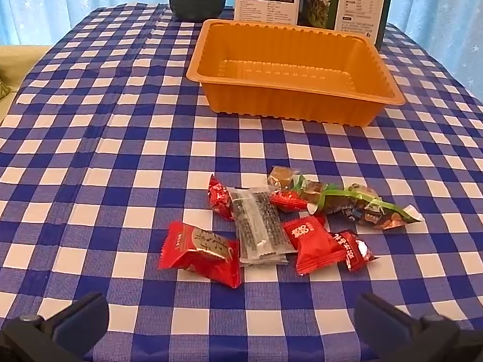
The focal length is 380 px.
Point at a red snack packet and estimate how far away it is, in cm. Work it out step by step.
Location: (205, 252)
Edges: (164, 243), (239, 263)
Size in the image = sqrt((239 - 164)^2 + (263 - 243)^2) = 78 px
Real size ≈ 6.4 cm
Depth = focal length * real size / size in the image = 380 * 6.4 / 78 = 31.2 cm
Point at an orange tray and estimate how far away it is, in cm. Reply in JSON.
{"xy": [258, 69], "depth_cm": 57.6}
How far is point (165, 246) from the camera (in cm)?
30.0
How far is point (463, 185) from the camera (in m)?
0.415
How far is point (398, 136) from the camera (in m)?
0.479
